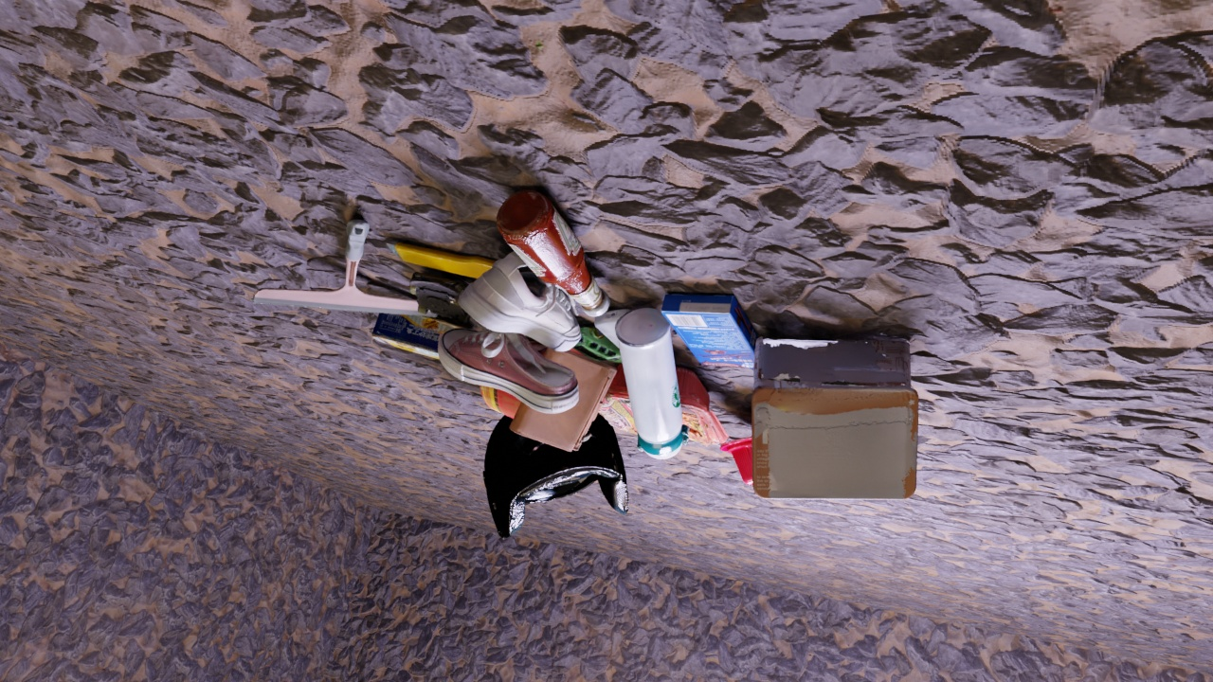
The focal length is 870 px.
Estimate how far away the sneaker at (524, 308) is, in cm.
103.8
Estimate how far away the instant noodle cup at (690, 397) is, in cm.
126.5
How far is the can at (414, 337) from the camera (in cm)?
128.5
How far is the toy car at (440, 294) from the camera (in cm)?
113.7
